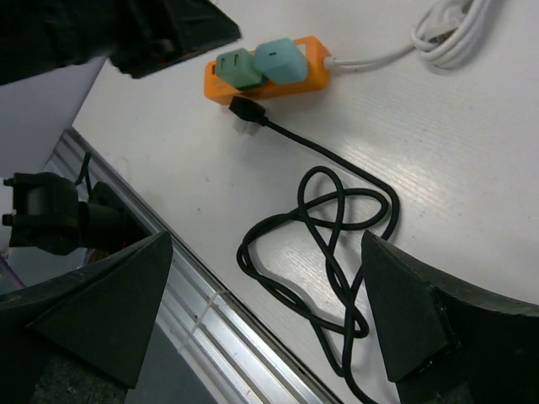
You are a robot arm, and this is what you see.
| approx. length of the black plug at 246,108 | 5.0 cm. |
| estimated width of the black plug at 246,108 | 2.4 cm. |
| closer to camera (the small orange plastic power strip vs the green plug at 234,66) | The green plug. |
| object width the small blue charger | 5.3 cm. |
